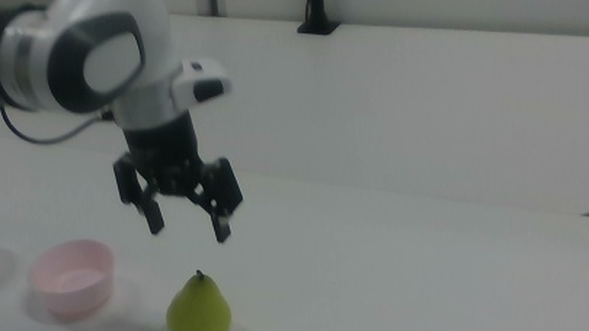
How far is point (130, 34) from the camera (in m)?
0.822
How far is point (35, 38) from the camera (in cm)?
79.6
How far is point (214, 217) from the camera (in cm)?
97.4
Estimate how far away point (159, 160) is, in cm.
93.3
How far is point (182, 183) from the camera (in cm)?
96.4
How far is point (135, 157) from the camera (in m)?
0.945
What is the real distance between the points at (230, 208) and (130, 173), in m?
0.131
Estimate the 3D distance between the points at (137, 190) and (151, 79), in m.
0.191
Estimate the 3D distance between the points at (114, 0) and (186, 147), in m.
0.186
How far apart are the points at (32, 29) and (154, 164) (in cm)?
20.5
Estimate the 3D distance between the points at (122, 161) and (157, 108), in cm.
12.8
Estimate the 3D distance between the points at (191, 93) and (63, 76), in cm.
16.4
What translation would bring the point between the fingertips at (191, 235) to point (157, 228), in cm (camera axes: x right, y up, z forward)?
-4.0, 0.8, 1.8
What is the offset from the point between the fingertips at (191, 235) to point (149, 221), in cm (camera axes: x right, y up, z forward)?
-4.9, 1.7, 0.5
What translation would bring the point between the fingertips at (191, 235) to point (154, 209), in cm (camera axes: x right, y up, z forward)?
-4.3, 3.1, 0.9
